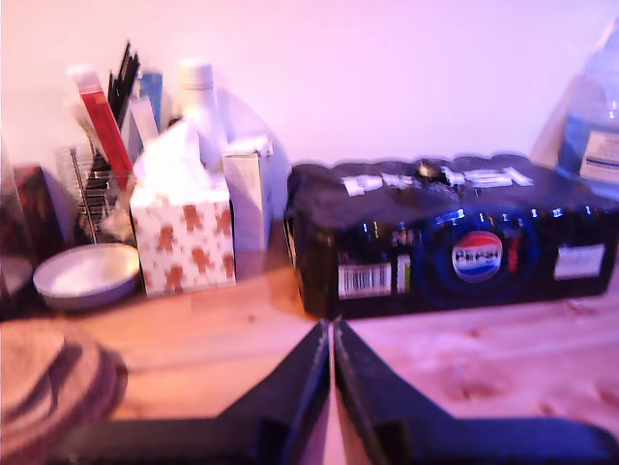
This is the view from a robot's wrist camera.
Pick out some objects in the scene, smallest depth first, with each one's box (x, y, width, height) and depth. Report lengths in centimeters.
1. round wooden coaster: [0, 322, 116, 143]; 37.9 cm
2. black pepsi can pack: [284, 154, 335, 165]; 46.8 cm
3. red and white tube: [69, 66, 64, 124]; 50.8 cm
4. white tissue: [131, 121, 98, 86]; 52.9 cm
5. gingerbread print tissue box: [132, 189, 103, 107]; 53.2 cm
6. white round dish: [33, 244, 106, 66]; 56.5 cm
7. white cardboard box: [222, 137, 50, 113]; 59.1 cm
8. white plastic bottle: [180, 59, 47, 112]; 59.1 cm
9. wire mesh pen holder: [57, 144, 78, 100]; 61.6 cm
10. clear plastic water bottle: [557, 17, 62, 183]; 67.8 cm

